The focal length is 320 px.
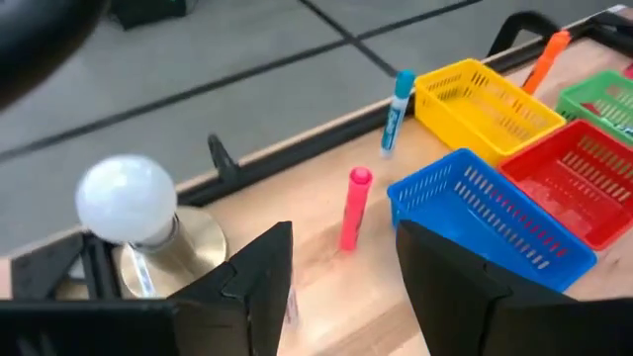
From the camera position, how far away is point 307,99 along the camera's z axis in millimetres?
1805

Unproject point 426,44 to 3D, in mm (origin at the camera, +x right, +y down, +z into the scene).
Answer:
(730, -918, 2148)

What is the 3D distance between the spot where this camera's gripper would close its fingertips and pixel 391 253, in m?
0.235

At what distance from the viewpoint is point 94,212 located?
187mm

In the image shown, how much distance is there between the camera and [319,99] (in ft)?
5.923

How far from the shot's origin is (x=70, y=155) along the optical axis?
1.533 meters

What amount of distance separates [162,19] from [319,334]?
2.703 meters

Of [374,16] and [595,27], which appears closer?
[595,27]

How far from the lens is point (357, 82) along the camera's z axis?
1.894 metres

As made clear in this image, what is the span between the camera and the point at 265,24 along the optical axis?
7.581ft

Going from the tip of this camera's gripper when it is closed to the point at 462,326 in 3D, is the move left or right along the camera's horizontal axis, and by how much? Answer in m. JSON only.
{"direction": "right", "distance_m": 0.021}

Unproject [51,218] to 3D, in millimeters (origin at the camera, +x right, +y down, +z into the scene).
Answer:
(-1114, 155, 1323)

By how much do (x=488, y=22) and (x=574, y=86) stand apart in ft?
7.804

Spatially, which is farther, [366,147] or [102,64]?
[102,64]

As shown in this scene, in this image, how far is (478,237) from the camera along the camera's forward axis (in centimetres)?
33.7

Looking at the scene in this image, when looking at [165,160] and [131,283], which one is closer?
[131,283]

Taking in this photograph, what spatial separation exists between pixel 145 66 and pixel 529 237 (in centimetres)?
225.0

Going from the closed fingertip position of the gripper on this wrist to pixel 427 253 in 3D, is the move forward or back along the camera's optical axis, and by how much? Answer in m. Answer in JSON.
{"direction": "back", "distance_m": 0.026}

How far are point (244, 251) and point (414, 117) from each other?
41.9 centimetres

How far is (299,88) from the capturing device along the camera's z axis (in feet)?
6.100

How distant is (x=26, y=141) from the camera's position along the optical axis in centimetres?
158.5

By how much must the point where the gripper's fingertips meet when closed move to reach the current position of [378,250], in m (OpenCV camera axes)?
(0.052, 0.053, 0.221)

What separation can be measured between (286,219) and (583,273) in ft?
0.892

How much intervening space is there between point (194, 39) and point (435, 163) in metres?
2.304

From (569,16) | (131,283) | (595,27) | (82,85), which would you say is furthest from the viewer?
(569,16)

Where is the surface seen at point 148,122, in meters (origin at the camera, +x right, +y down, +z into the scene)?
(-0.895, -0.311, 1.680)

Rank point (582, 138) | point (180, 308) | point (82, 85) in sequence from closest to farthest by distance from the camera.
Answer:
point (180, 308) → point (582, 138) → point (82, 85)
